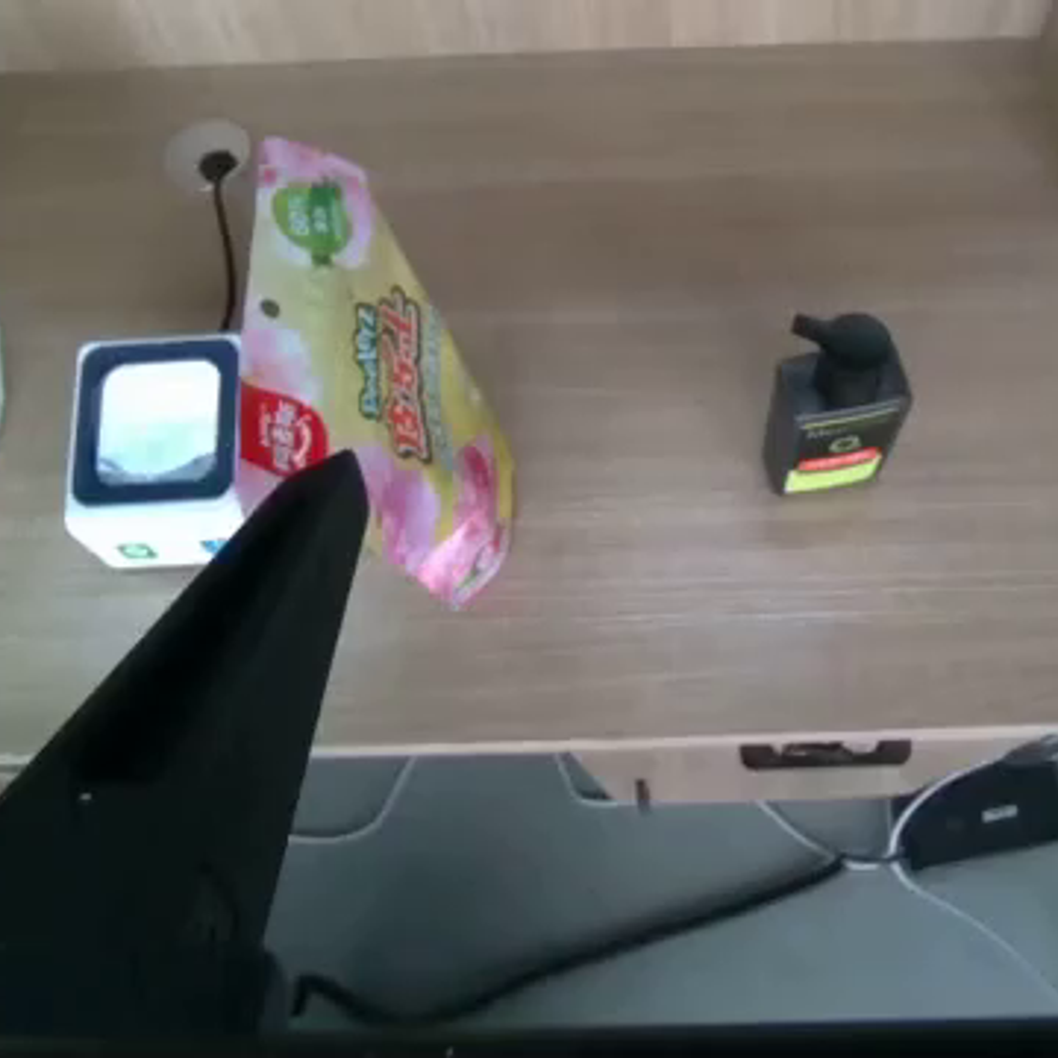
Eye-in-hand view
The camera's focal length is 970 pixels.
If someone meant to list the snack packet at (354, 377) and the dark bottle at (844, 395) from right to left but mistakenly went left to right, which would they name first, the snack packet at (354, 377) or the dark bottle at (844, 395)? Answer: The snack packet.
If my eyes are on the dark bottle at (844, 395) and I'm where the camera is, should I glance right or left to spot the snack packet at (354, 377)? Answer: Left.
